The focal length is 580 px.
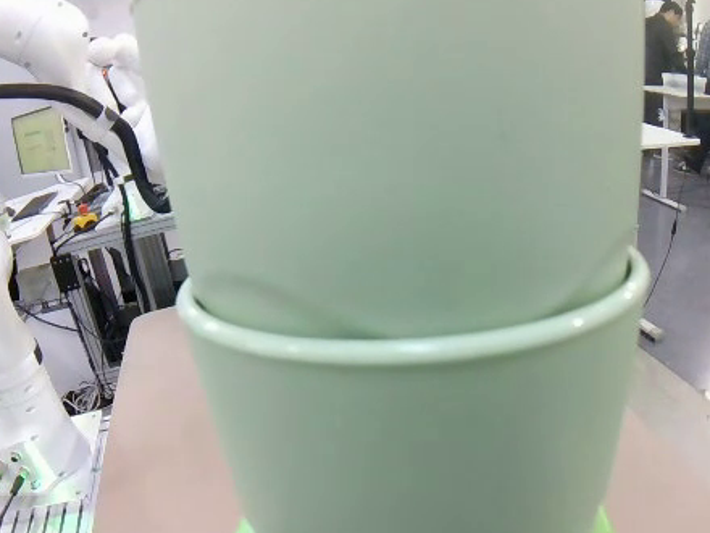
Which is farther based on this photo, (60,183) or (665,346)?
(60,183)

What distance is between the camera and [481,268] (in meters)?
0.07

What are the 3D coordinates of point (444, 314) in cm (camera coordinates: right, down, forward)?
(1.2, 0.6, 7.6)

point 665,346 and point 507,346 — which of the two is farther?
point 665,346

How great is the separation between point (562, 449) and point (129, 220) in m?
2.27

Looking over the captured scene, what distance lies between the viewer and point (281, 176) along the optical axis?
0.229 ft

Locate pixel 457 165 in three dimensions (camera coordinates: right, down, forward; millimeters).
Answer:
(12, -12, 65)

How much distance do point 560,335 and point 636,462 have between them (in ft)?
1.77

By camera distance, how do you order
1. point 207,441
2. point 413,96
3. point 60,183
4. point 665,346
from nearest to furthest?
point 413,96 → point 207,441 → point 665,346 → point 60,183

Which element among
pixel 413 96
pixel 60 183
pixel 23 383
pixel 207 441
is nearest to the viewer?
pixel 413 96

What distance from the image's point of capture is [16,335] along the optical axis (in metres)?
0.74

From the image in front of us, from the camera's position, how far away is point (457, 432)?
0.256 feet

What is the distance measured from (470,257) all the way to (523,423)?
25 millimetres

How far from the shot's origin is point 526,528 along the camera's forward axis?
0.08m

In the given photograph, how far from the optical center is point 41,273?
2289 millimetres

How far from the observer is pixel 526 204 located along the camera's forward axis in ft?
0.22

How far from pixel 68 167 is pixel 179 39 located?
10.339 ft

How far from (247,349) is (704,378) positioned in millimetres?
2390

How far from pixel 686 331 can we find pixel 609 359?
2.67m

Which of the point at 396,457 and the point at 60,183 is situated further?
the point at 60,183

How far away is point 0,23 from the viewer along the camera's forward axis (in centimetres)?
63.1

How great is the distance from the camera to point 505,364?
76mm

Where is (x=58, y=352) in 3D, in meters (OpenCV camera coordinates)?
(-1.270, 0.341, 2.253)
